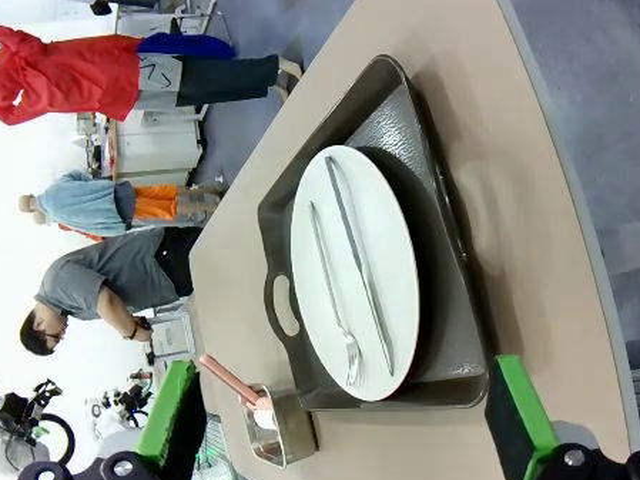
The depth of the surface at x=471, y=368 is 38.4 cm.
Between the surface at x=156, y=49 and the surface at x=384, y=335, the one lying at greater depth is the surface at x=156, y=49.
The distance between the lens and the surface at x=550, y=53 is 121.0 cm.
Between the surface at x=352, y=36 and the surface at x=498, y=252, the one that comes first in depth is the surface at x=498, y=252.
